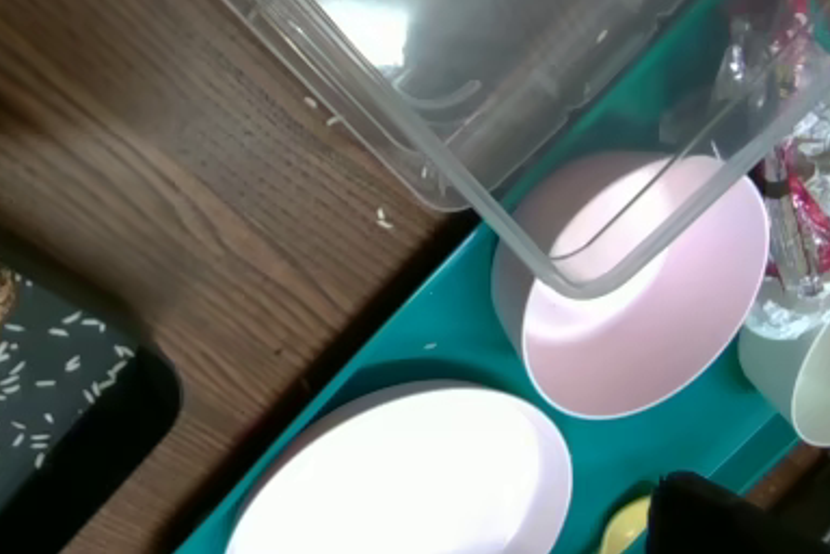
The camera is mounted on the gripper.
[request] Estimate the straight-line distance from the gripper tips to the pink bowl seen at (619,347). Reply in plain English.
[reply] Distance from the fingertips to the pink bowl seen at (619,347): 11.0 inches.
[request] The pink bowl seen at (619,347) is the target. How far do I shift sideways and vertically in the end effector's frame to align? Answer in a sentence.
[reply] Shift 5.7 inches right and 4.6 inches down.
